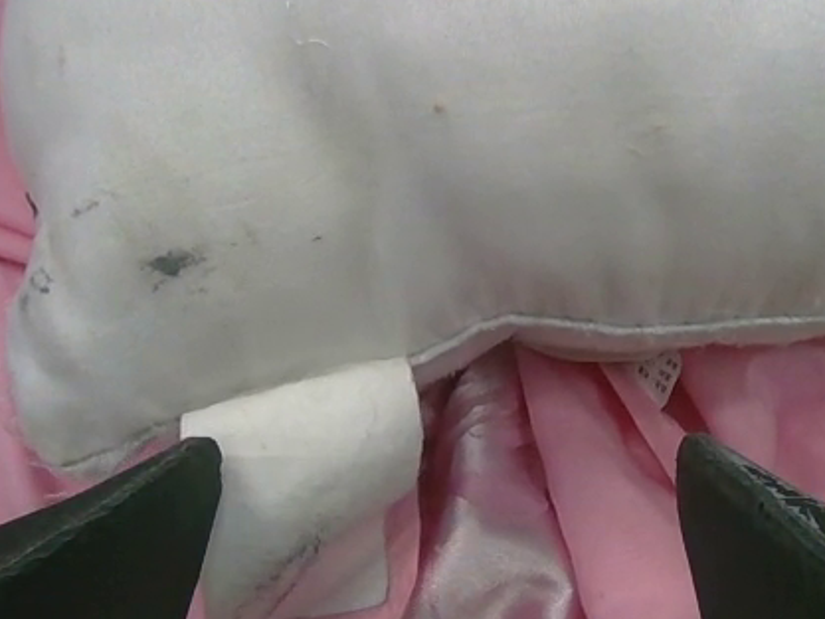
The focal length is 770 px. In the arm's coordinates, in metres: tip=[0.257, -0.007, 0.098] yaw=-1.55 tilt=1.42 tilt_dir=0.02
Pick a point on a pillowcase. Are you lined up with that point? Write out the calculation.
Pillowcase: at (519, 576)
Spot straight below the gripper: (454, 530)
Offset right in the image ≈ 0.016 m
Offset up in the image ≈ -0.010 m
Image right, in the arm's axes = (cos(yaw), sin(yaw)) = (cos(-1.55), sin(-1.55)) = (0.021, -1.000)
Image up, in the arm's axes = (-sin(yaw), cos(yaw)) = (1.000, 0.021)
Move = offset right × image right + offset up × image up = 0.016 × (0.021, -1.000) + (-0.010) × (1.000, 0.021) = (-0.010, -0.016) m
Goal = tip + move = (0.257, -0.007) + (-0.010, -0.016) = (0.247, -0.023) m
Distance to move = √((-0.010)² + (-0.016)²) = 0.019 m
Lined up (within 0.02 m)? 0.019 < 0.02, so yes
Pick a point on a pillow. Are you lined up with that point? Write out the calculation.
Pillow: at (598, 101)
Spot straight below the gripper: (454, 530)
Offset right in the image ≈ 0.027 m
Offset up in the image ≈ 0.041 m
Image right, in the arm's axes = (cos(yaw), sin(yaw)) = (cos(-1.55), sin(-1.55)) = (0.021, -1.000)
Image up, in the arm's axes = (-sin(yaw), cos(yaw)) = (1.000, 0.021)
Move = offset right × image right + offset up × image up = 0.027 × (0.021, -1.000) + 0.041 × (1.000, 0.021) = (0.042, -0.026) m
Goal = tip + move = (0.257, -0.007) + (0.042, -0.026) = (0.299, -0.033) m
Distance to move = √(0.042² + (-0.026)²) = 0.049 m
Lined up (within 0.02 m)? 0.049 ≥ 0.02, so no
